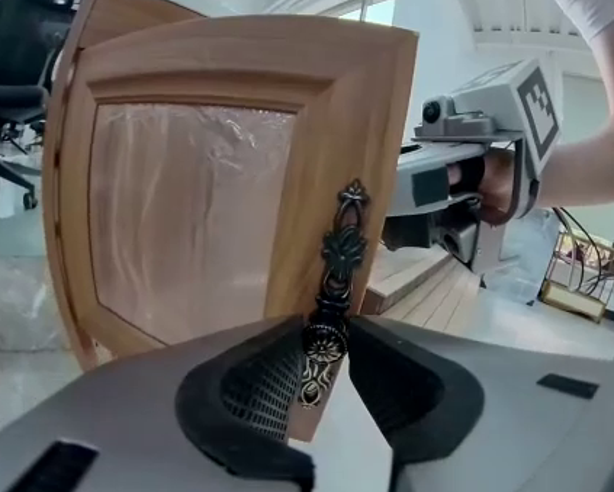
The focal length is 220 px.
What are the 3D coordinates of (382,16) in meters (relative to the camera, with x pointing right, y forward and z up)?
(1.393, 2.702, 4.391)

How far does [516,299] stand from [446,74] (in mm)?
2902

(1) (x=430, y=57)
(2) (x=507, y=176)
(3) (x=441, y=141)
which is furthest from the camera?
(1) (x=430, y=57)

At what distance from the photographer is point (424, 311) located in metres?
1.045

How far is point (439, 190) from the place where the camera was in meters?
0.112

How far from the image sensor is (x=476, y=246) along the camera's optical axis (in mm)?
138

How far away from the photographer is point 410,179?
0.361 ft

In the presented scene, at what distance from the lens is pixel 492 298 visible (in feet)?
5.228

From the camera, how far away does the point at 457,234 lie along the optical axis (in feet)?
0.460

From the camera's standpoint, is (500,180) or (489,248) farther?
(489,248)

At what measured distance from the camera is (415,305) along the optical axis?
3.590 ft

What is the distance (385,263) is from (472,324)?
2.294 feet

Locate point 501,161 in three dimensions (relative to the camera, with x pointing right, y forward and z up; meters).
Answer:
(0.128, 0.106, 0.051)

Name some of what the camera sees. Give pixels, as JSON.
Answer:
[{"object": "ornate handle", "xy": [336, 257]}]

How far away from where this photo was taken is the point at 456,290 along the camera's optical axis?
1347 mm

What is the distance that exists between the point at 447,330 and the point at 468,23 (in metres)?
3.249

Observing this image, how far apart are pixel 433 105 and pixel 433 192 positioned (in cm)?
8.5
